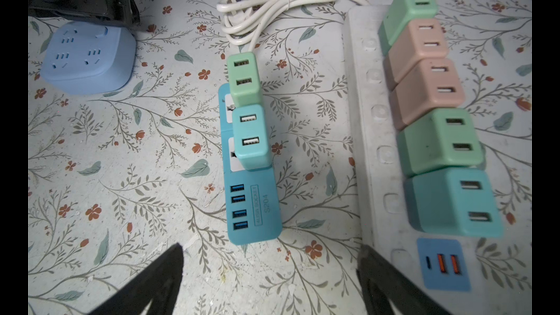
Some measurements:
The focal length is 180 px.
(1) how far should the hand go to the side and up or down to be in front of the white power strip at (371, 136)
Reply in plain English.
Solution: 10.2 cm to the right and 2.3 cm up to line up with the white power strip at (371, 136).
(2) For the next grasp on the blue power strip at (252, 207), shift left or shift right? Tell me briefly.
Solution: Should be left.
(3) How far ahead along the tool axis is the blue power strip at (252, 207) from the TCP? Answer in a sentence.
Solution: The blue power strip at (252, 207) is 6.2 cm ahead.
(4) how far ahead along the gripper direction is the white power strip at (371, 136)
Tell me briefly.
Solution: 10.0 cm along the approach axis.
